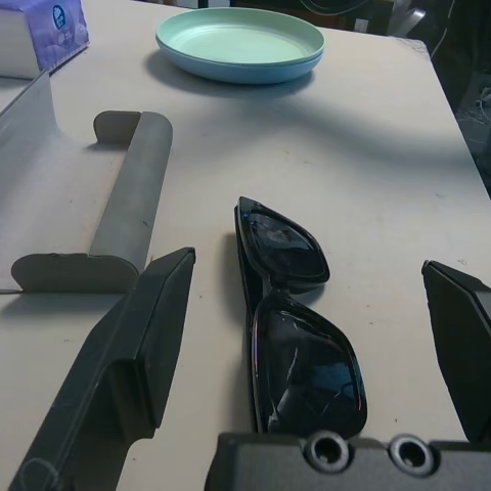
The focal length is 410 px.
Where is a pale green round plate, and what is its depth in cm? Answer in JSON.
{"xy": [227, 36], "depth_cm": 54.3}
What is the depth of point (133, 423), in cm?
8.5
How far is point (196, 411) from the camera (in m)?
0.186
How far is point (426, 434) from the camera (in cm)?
18.7
